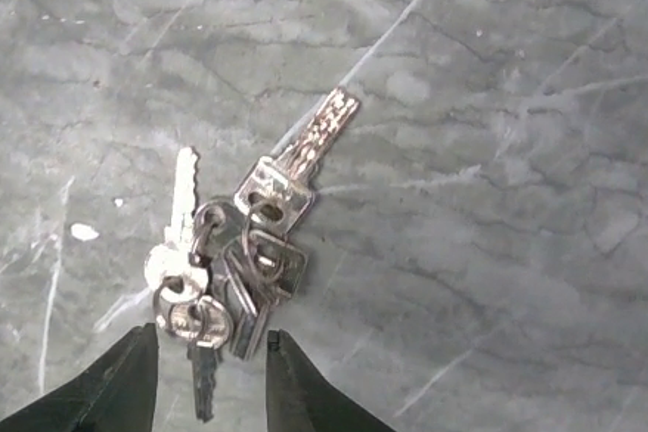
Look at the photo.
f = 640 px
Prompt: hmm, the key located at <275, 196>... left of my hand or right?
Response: Going by the photo, right.

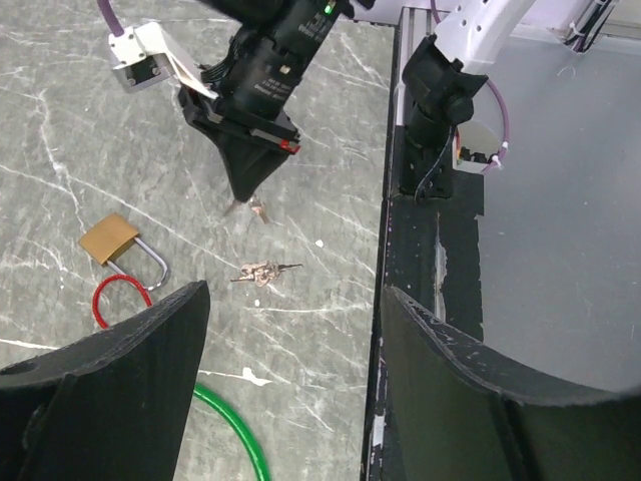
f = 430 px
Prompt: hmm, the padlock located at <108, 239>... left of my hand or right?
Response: Going by the photo, left.

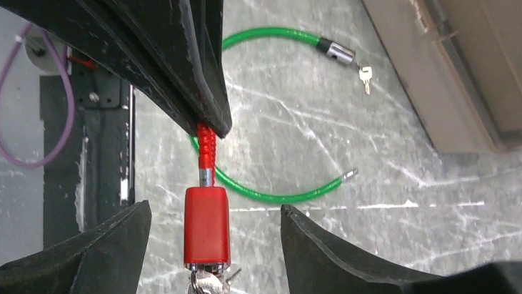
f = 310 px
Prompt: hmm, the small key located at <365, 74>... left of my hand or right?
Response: Going by the photo, right.

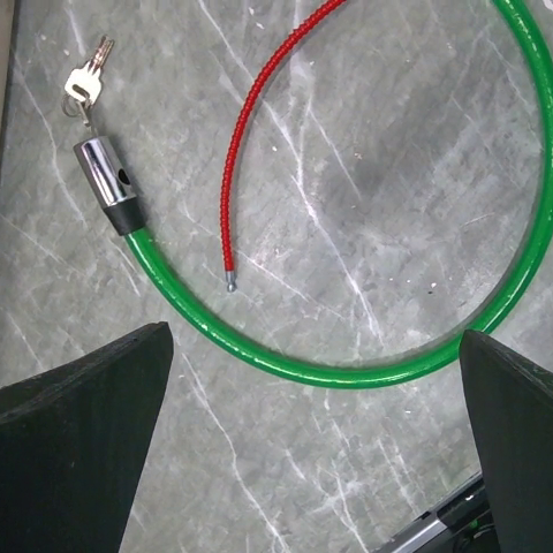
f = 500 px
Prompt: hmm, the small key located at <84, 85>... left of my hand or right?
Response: Going by the photo, left.

